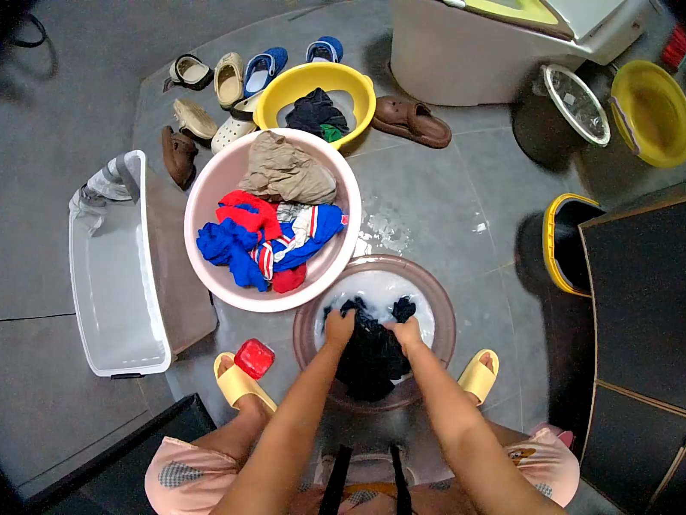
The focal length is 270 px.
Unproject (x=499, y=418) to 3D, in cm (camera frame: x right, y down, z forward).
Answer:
(46.5, 48.1, 57.4)

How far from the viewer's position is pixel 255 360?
2.055 feet

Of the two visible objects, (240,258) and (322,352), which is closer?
(322,352)

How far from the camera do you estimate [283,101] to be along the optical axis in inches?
24.95

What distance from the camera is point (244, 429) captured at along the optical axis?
0.468 metres

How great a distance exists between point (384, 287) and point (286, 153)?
0.370 meters

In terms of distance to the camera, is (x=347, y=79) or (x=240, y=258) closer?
(x=240, y=258)

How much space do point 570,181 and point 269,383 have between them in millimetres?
1136

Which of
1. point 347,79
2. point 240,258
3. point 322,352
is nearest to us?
point 322,352

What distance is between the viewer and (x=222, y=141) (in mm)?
611

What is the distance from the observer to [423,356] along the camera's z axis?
44.3 cm

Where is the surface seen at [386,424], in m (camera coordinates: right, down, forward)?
(0.097, 0.381, 0.511)

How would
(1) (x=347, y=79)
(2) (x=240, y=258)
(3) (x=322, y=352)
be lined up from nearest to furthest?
(3) (x=322, y=352)
(2) (x=240, y=258)
(1) (x=347, y=79)

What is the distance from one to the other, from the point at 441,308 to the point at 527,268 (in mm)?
341

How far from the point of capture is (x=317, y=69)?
22.52 inches

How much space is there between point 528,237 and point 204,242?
85.0 centimetres

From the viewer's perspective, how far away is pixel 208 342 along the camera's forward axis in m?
0.639

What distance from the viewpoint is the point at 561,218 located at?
668mm

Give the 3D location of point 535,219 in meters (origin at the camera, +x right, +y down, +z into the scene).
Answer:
(0.574, -0.114, 0.628)

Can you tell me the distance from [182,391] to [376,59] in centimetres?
118.4

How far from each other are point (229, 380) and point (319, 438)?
26.9 cm

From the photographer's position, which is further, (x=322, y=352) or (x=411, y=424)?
(x=411, y=424)

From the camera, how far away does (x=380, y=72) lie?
663 mm
